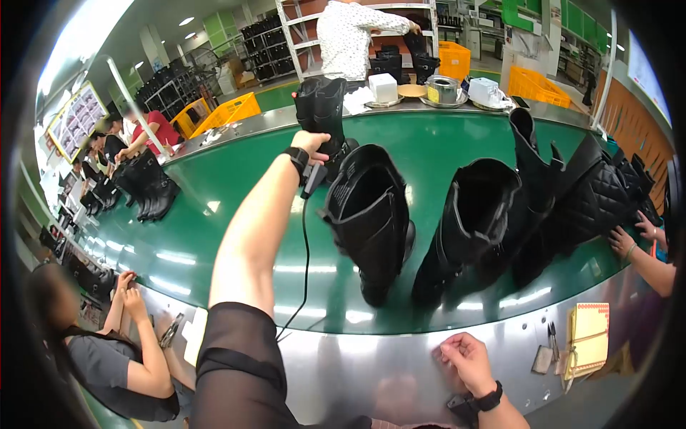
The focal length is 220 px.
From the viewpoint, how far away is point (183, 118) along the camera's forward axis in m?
2.200

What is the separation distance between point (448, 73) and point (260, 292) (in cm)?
278.2

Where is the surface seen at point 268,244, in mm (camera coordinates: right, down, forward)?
(-103, 43, 266)

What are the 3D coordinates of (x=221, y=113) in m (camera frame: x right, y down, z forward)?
(-1.196, -0.917, 1.653)

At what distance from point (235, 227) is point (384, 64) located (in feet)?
3.822

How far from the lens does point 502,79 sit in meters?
1.607

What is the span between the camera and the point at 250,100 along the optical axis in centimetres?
150.4

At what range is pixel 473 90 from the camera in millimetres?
795

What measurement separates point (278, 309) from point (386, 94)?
0.903 m

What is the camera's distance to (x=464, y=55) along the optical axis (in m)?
1.735

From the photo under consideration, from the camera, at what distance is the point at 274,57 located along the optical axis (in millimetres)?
3758

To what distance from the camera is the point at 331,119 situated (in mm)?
491

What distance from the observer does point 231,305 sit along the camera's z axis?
0.615 ft

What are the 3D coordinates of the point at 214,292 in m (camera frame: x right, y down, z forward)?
(-0.149, 0.090, 0.199)

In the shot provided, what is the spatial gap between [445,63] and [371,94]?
5.849 feet

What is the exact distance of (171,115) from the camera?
246.3cm
